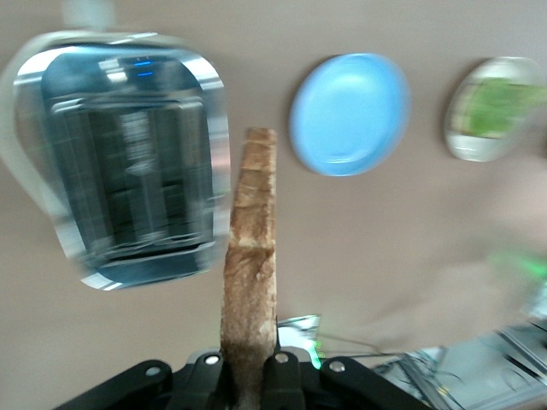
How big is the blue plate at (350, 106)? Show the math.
Actual size: about 19.6 cm
Edge pixels: (349, 55), (349, 174)
Size in pixels = 174 - 55 = 119 px
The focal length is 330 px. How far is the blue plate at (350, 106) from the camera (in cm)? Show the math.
Distance from the camera = focal length * actual size / size in pixels = 330 * 19.6 / 119 = 54.4 cm
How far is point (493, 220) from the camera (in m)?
0.840
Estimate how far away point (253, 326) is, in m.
0.118
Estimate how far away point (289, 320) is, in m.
0.741
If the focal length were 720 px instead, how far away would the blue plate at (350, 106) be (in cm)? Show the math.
Distance from the camera = focal length * actual size / size in pixels = 720 * 19.6 / 119 = 118.6 cm
